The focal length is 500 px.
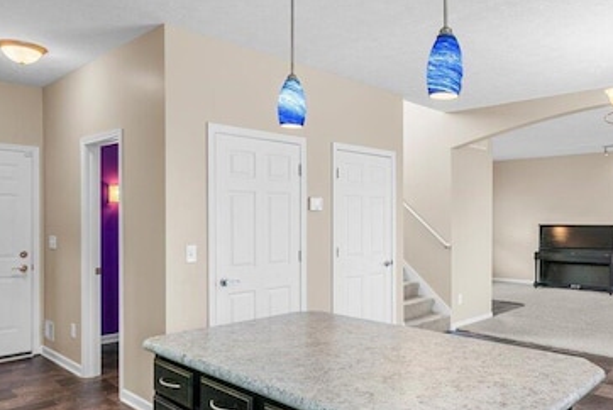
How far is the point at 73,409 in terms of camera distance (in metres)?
3.97

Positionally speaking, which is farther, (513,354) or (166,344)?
(166,344)

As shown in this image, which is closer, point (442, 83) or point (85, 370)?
point (442, 83)

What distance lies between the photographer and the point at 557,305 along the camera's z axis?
7357 millimetres

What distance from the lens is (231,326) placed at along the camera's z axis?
2.47 m

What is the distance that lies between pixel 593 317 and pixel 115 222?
6259 millimetres

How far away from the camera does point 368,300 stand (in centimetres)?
495

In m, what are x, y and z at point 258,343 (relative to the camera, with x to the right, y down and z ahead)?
(-0.19, 0.58, 2.12)

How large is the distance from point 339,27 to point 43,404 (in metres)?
3.56

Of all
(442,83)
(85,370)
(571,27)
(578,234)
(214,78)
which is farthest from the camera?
(578,234)

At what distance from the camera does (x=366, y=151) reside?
4.93 m

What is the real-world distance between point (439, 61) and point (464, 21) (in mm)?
1804

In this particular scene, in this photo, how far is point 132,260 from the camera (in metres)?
3.95

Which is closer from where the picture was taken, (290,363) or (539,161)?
(290,363)

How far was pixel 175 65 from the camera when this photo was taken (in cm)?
370

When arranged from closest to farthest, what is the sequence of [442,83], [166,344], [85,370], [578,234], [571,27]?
[442,83] < [166,344] < [571,27] < [85,370] < [578,234]

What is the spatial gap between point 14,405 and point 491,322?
5.08 meters

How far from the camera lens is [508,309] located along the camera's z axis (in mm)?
7152

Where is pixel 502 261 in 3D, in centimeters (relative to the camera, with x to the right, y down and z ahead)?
(434, 126, 1043)

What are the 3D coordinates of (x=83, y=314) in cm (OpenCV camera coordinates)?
(-189, 96, 472)

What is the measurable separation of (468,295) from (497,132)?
2.12 meters

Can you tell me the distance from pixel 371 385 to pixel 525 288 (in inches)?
350

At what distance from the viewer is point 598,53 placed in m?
3.71
